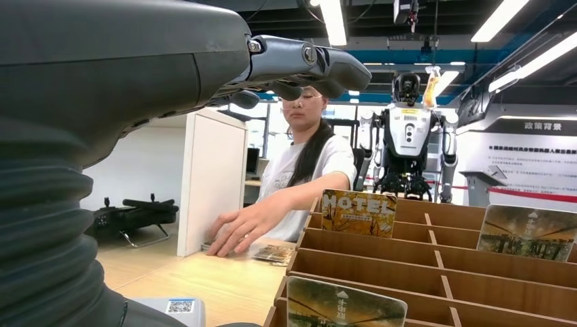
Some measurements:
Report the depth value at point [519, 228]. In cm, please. 19.4 cm
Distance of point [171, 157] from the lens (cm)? 62.1 cm
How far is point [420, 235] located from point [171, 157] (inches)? 20.9 in
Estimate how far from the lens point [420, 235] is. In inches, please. 9.1 in
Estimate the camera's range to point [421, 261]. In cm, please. 20.9 cm
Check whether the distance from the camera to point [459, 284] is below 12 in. yes
